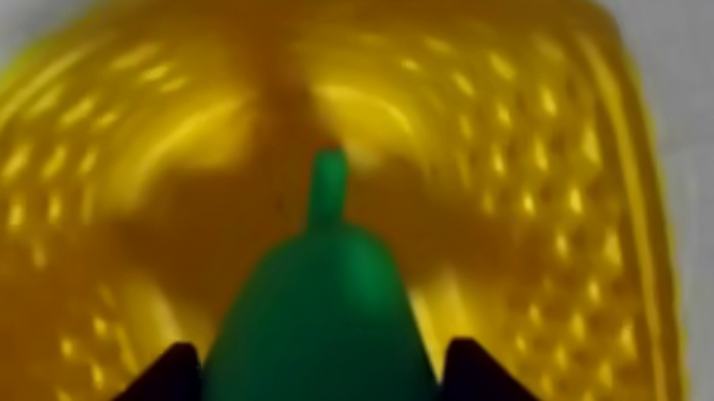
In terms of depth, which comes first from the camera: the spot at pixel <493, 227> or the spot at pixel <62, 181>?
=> the spot at pixel <62, 181>
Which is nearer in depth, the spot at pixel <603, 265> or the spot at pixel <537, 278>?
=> the spot at pixel <603, 265>
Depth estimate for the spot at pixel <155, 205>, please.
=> 21.4 centimeters
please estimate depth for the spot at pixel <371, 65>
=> 20.8 centimeters
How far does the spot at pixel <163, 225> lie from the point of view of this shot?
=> 21.5 centimeters
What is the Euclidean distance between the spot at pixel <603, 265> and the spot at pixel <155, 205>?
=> 15.2 centimeters
